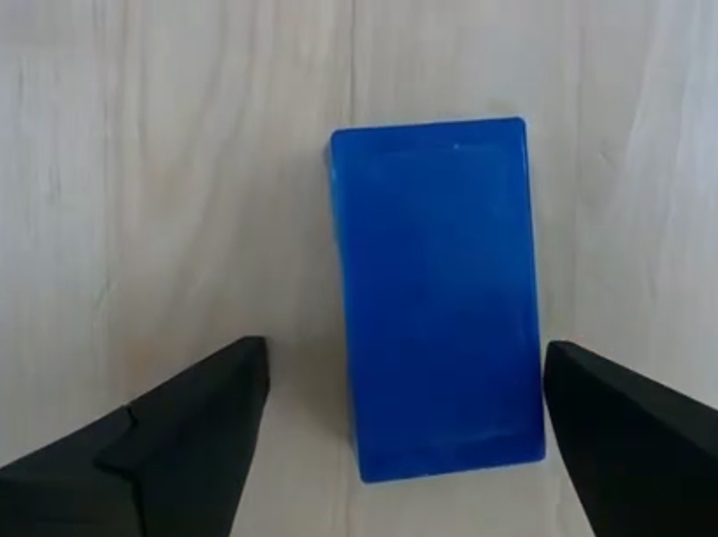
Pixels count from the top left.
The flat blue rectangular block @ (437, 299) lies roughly 2cm from the fingertips.
